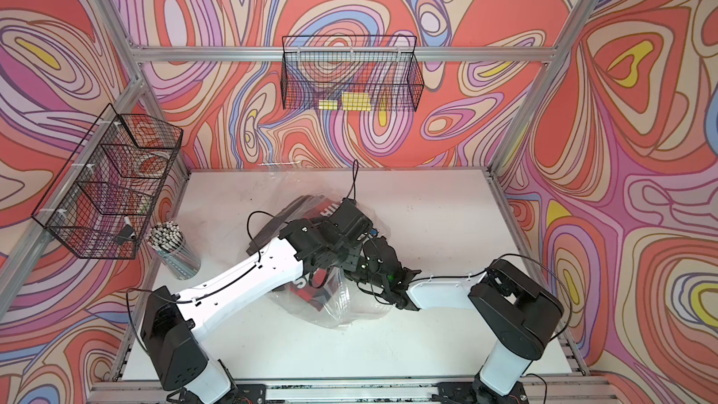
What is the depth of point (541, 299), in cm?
49.8
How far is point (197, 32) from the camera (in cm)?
89.0
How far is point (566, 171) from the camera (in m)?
0.90
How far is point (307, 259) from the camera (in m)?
0.50
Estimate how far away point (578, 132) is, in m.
0.86
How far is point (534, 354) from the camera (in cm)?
46.4
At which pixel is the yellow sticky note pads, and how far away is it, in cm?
(349, 102), 84.7 cm
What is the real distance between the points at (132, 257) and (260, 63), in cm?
63.3
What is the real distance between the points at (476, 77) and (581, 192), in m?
0.44
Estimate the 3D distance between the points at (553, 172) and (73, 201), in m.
1.23
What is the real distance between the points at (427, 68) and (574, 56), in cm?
38.0
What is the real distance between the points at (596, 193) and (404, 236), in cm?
51.1
